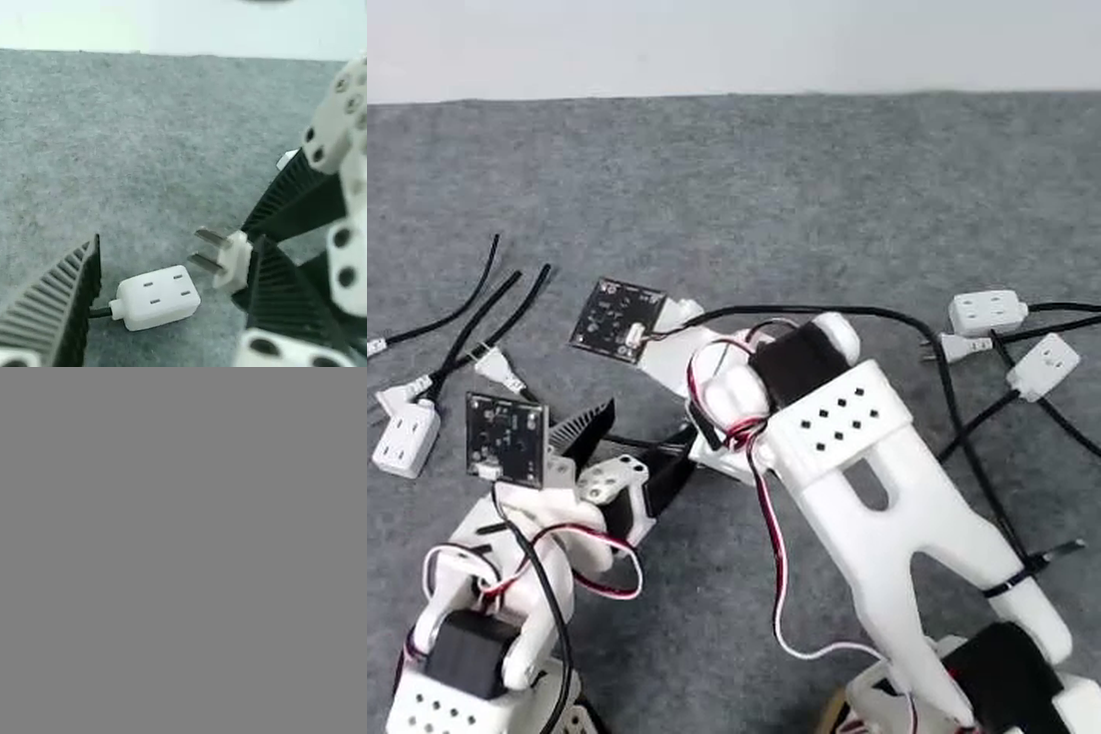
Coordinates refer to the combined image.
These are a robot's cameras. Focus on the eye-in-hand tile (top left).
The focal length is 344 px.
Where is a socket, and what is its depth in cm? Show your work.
Position in the image: (156, 296)
Opposite edges: (111, 311), (195, 287)
Size in the image = √((195 - 111)² + (311 - 287)²) = 87 px
Actual size ≈ 5.6 cm
Distance from the camera = focal length · actual size / size in the image = 344 · 5.6 / 87 = 22.1 cm
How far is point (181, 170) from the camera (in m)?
0.329
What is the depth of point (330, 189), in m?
0.119
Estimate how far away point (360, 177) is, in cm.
8.8
